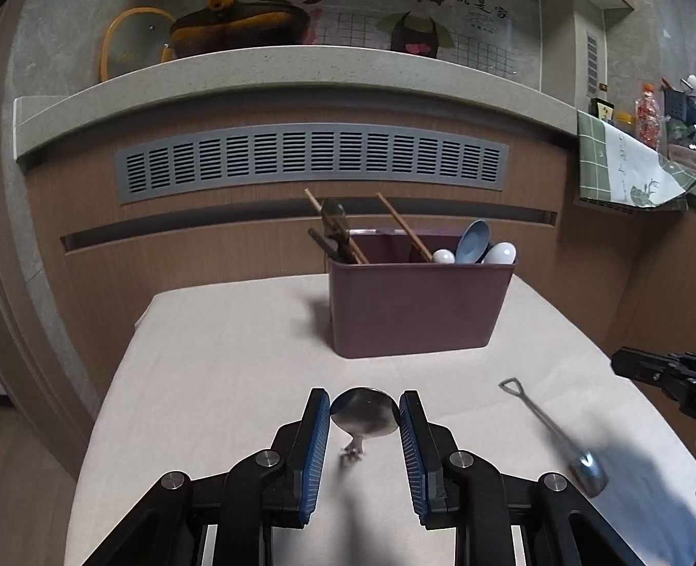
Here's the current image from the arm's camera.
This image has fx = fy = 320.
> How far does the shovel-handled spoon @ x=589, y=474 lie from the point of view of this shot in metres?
Along the camera's viewing axis, the shovel-handled spoon @ x=589, y=474 is 0.172 m out.
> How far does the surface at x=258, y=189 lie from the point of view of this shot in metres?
Along the camera's viewing axis, the surface at x=258, y=189 is 0.408 m out.
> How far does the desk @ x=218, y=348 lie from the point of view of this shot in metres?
Along the camera's viewing axis, the desk @ x=218, y=348 is 0.323 m out.
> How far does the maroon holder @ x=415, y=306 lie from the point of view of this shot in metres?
Along the camera's viewing axis, the maroon holder @ x=415, y=306 is 0.292 m out.
